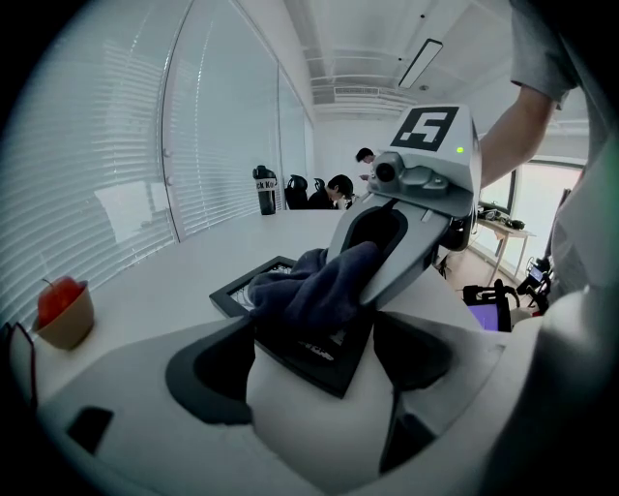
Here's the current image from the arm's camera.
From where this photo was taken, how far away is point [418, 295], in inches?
5.5 inches
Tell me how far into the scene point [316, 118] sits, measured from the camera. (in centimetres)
258.7 centimetres
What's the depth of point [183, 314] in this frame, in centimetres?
12.4 centimetres
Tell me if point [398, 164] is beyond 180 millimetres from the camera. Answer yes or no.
No
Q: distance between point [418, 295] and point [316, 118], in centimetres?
373.7 centimetres
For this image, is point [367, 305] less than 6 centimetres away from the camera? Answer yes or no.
No
